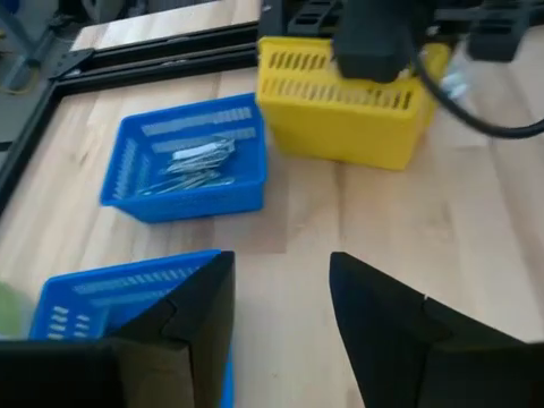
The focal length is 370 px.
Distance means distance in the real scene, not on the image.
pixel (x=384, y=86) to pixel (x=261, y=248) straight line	16.6 cm
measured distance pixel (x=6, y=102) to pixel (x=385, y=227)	267.5 cm
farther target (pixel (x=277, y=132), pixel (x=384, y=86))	pixel (x=277, y=132)
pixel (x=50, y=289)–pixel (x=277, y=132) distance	23.6 cm
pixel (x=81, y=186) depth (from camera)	41.7 cm
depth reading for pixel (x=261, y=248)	32.9 cm
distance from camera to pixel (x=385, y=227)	32.0 cm
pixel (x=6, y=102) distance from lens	220.9 cm
